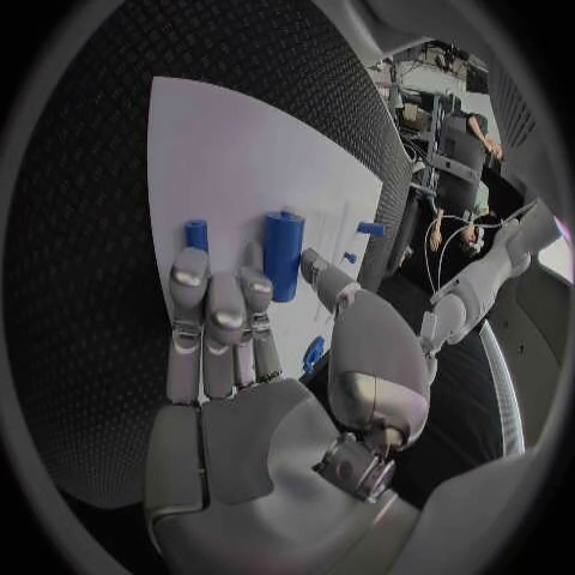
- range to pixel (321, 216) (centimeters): 18.2
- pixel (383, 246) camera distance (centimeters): 48.6
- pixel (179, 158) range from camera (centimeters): 7.2
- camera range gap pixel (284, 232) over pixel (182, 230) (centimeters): 2.5
